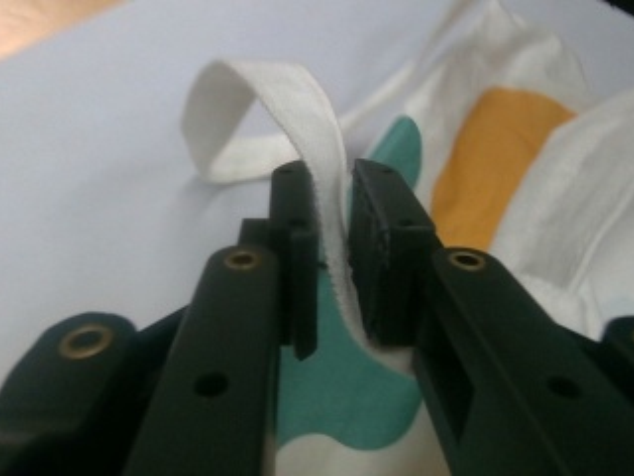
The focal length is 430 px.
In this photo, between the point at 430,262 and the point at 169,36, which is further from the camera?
the point at 169,36

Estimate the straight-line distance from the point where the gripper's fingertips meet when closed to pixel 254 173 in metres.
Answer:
0.134

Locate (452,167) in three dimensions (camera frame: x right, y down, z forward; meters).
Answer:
(0.070, -0.037, 0.226)

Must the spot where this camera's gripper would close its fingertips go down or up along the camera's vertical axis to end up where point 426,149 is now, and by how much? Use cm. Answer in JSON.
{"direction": "up", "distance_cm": 4.0}

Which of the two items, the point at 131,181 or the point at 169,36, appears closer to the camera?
the point at 131,181

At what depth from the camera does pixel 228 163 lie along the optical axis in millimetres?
231

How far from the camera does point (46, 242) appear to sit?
0.664ft

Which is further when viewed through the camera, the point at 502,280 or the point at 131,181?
the point at 131,181

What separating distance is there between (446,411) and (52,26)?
0.359 metres

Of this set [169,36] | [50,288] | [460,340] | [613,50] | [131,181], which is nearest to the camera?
[460,340]

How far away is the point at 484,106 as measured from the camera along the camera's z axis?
245 millimetres

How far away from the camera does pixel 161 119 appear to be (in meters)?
0.247

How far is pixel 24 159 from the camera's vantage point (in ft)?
0.731

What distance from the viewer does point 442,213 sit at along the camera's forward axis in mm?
213

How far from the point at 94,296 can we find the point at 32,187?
0.072 m

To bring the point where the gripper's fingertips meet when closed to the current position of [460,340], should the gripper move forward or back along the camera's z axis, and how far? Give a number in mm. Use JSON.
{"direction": "back", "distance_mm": 41}

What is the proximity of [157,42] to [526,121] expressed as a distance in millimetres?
232

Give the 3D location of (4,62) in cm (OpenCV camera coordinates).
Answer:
(-19.0, -10.7, 25.3)

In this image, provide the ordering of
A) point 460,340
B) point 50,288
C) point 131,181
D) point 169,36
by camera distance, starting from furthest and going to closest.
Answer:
point 169,36 > point 131,181 > point 50,288 > point 460,340

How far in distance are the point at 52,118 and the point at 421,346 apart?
0.247 m

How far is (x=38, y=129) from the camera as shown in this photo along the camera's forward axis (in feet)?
0.765

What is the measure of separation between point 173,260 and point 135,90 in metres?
0.118

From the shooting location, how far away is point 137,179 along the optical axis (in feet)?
0.742

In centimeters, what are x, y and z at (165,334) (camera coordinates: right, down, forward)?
(-2.4, 1.5, 6.8)

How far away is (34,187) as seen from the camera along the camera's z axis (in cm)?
21.6

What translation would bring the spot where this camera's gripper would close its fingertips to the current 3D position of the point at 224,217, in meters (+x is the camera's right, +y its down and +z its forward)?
(-0.048, -0.006, 0.113)

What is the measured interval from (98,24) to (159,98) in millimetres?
80
